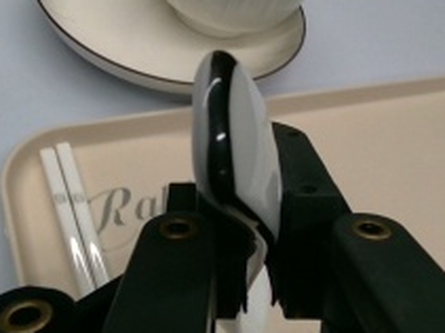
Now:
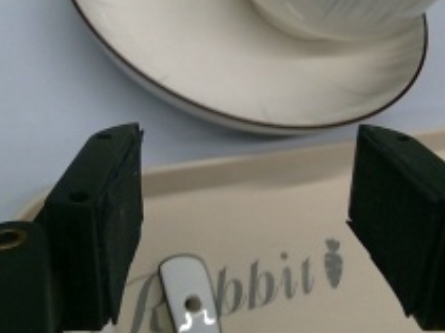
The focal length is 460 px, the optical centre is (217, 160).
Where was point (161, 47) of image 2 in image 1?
[111, 47]
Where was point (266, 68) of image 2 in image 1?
[191, 58]
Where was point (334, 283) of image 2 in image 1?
hidden
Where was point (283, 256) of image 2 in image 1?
hidden
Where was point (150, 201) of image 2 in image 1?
[110, 145]
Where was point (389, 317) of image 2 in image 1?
hidden
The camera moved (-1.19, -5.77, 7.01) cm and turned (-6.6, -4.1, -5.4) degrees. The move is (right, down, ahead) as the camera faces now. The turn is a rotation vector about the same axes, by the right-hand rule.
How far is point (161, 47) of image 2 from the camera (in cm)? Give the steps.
Match in image 1: (111, 47)
Lens distortion: small
Corrected for the turn = (111, 47) rotated by (6.6, 4.1, 5.4) degrees = (156, -17)
Parallax in y = -17 - 47 = -64 px
Pixels from centre = -17 - 160 = -177 px
Depth = (focal length * move down - pixels from centre * move ahead) / parallax = (460 * (-5.77) - (-177) * 7.01) / (-64) = (-2654.2 - (-1240.77)) / (-64) = -1413.43 / (-64) = 22.1 cm
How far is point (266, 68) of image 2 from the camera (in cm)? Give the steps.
Match in image 1: (191, 58)
Lens distortion: small
Corrected for the turn = (191, 58) rotated by (6.6, 4.1, 5.4) degrees = (236, 0)
Parallax in y = 0 - 68 = -68 px
Pixels from centre = 0 - 160 = -160 px
Depth = (focal length * move down - pixels from centre * move ahead) / parallax = (460 * (-5.77) - (-160) * 7.01) / (-68) = (-2654.2 - (-1121.6)) / (-68) = -1532.6 / (-68) = 22.5 cm
